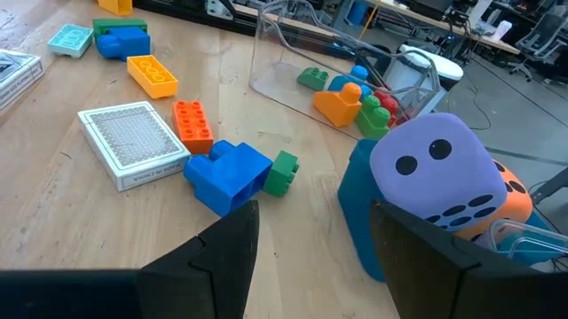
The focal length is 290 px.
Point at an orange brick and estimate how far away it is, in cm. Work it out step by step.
Location: (192, 128)
Edges: (176, 132), (207, 122)
Span in the image = sqrt((207 - 176)**2 + (132 - 122)**2) = 33 px
Actual span ~ 3.4 cm
Distance = focal length * actual span / span in the image = 290 * 3.4 / 33 = 29.9 cm
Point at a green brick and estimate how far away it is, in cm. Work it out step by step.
Location: (285, 167)
Edges: (271, 194), (291, 154)
Span in the image = sqrt((291 - 271)**2 + (194 - 154)**2) = 45 px
Actual span ~ 4.5 cm
Distance = focal length * actual span / span in the image = 290 * 4.5 / 45 = 29.0 cm
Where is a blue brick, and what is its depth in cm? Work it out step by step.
Location: (227, 176)
Edges: (195, 195), (259, 152)
Span in the image = sqrt((259 - 195)**2 + (195 - 152)**2) = 77 px
Actual span ~ 7.1 cm
Distance = focal length * actual span / span in the image = 290 * 7.1 / 77 = 26.7 cm
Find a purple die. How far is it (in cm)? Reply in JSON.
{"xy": [438, 180], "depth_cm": 20.4}
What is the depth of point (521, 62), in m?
4.75
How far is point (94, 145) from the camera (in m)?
0.25
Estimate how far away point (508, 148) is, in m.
2.72
